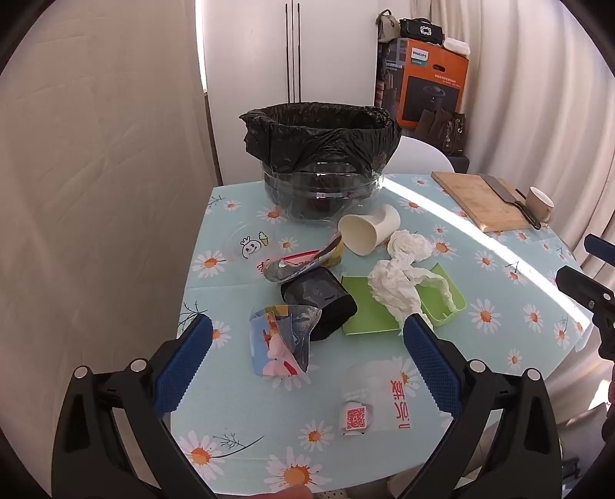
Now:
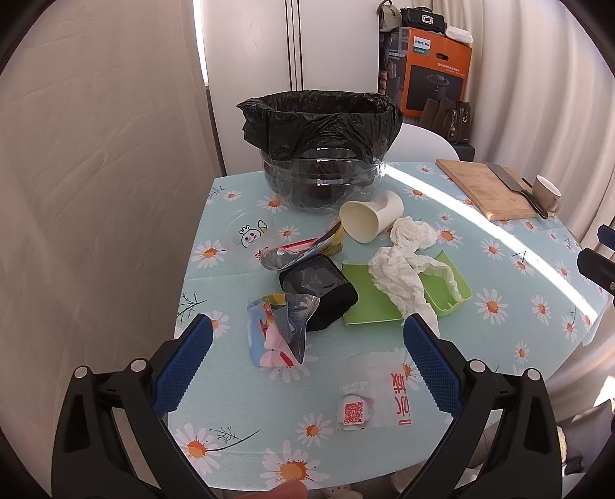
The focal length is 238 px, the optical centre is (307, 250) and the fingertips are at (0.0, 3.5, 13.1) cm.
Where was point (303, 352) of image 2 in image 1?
[307, 362]
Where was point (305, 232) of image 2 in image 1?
[304, 244]
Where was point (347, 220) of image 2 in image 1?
[346, 233]
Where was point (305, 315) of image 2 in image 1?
[307, 326]
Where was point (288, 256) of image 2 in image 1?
[289, 268]
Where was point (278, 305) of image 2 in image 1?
[281, 316]
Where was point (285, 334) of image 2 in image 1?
[288, 344]
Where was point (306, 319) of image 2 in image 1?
[309, 329]
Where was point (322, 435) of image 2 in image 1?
[324, 440]
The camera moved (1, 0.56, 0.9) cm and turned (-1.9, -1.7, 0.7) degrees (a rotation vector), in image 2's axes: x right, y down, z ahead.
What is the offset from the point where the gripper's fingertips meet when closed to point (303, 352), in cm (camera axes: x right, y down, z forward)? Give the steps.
Same point in image 1: (307, 362)
Lens distortion: small
Corrected for the turn = (307, 362) rotated by (1.9, 1.7, -0.7) degrees = (315, 353)
Parallax in x = 315 − 303 = 12 px
Pixels from centre = 315 − 307 = 8 px
Depth = (focal length × move right − pixels from centre × move ahead) / parallax = (238 × 1 − 8 × 0.9) / 12 = (238 − 7.2) / 12 = 230.8 / 12 = 19.2 cm
Right of the camera ≈ -0.3 cm
Down from the camera ≈ 8.9 cm
Offset = (right, down, depth) − fingertips = (-0.3, 8.9, 19.2) − (0.0, 3.5, 13.1) = (-0.3, 5.4, 6.1) cm
Is that point where the fingertips would close? no
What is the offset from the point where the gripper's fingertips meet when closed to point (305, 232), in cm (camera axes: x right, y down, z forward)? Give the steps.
Same point in image 1: (304, 244)
Lens distortion: small
Corrected for the turn = (304, 244) rotated by (1.9, 1.7, -0.7) degrees = (311, 236)
Parallax in x = 311 − 305 = 6 px, too small to triangulate
Estimated depth ≈ 38.6 cm
Right of the camera = (x − centre x) × depth / focal length = (305 − 307) × 38.6 / 238 = -0.3 cm
Down from the camera = (y − centre y) × depth / focal length = (232 − 250) × 38.6 / 238 = -2.9 cm
Offset = (right, down, depth) − fingertips = (-0.3, -2.9, 38.6) − (0.0, 3.5, 13.1) = (-0.3, -6.4, 25.5) cm
Is that point where the fingertips would close? no
